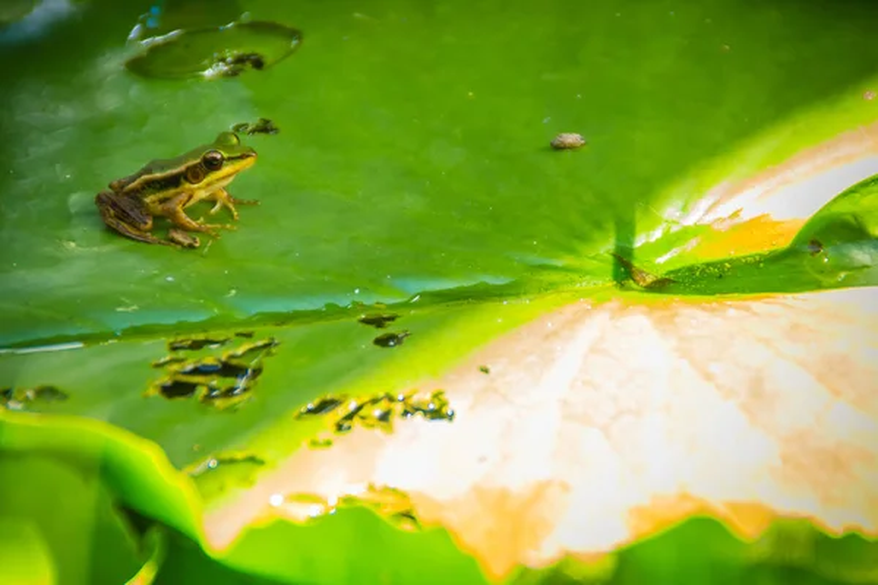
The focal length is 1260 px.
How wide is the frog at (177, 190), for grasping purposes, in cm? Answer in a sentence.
Edge to edge, the frog at (177, 190) spans 2.4 centimetres.

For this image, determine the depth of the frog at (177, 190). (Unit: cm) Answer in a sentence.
Measured from the camera, the frog at (177, 190) is 35.0 centimetres away.

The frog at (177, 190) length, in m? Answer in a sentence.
The longest visible dimension of the frog at (177, 190) is 0.045 metres.

